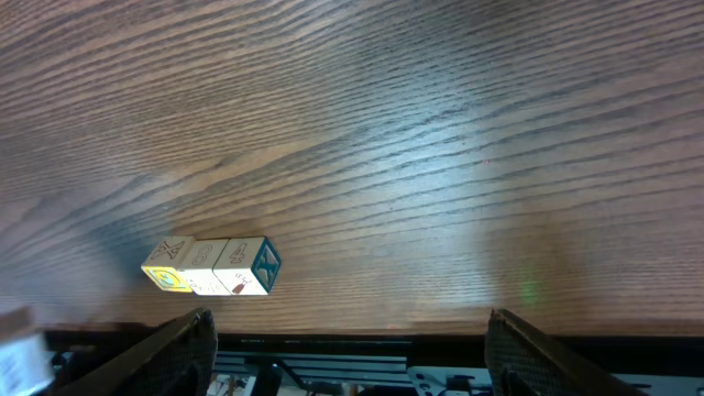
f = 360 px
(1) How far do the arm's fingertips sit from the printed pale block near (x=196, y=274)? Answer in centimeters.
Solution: Looks like 18.8 cm.
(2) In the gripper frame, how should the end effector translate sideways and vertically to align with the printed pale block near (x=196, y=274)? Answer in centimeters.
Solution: Move the gripper 10.8 cm left and 8.2 cm down.
